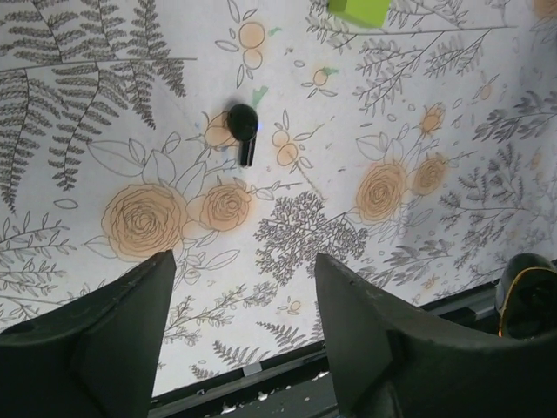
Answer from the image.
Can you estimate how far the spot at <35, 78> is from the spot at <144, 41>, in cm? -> 4.4 cm
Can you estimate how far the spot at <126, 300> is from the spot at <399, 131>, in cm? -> 19.3 cm
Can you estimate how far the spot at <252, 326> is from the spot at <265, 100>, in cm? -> 13.7 cm
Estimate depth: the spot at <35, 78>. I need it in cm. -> 13.2 cm
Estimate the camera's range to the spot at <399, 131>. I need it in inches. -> 9.1 in
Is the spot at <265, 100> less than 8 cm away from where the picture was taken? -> no
